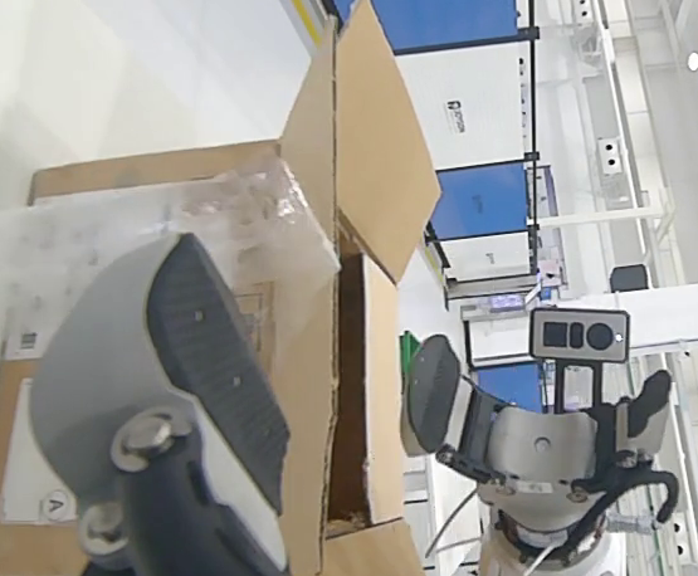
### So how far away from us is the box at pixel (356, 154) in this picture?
46.4 centimetres

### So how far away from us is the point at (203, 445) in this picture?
8.7 centimetres

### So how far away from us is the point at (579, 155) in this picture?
632.2 centimetres

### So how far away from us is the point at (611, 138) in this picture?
631.6 centimetres

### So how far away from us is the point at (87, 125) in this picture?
47.1 centimetres

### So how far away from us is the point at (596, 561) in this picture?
35.6 centimetres

